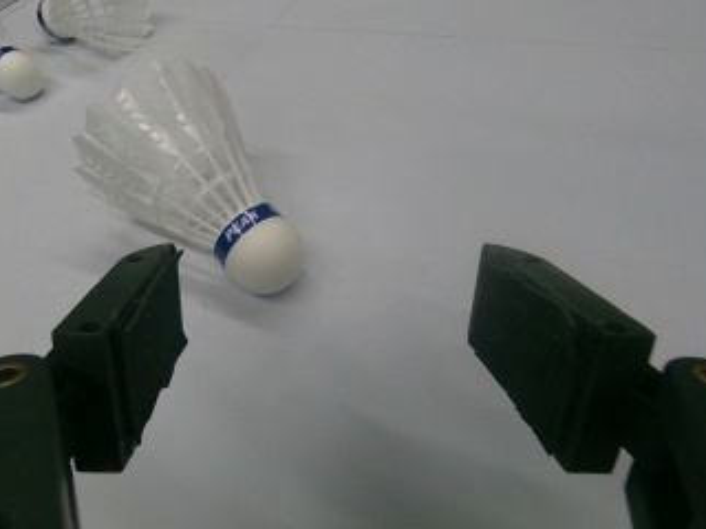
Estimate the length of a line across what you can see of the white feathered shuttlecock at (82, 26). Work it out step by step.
Actual size ~ 7.0 cm
Edges: (40, 26), (151, 26)
Size in the image = 151 - 40 = 111 px
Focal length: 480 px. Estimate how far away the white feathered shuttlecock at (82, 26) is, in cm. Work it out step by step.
Distance from the camera = focal length * actual size / size in the image = 480 * 7.0 / 111 = 30.3 cm
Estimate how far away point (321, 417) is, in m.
0.133
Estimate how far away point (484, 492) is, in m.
0.115
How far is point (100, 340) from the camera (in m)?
0.065
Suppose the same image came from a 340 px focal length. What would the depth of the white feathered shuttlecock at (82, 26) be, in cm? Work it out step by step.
Distance from the camera = focal length * actual size / size in the image = 340 * 7.0 / 111 = 21.4 cm
